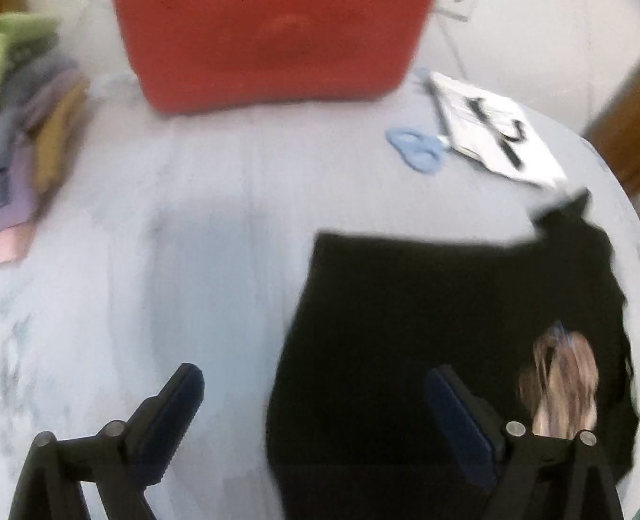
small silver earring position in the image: small silver earring not found
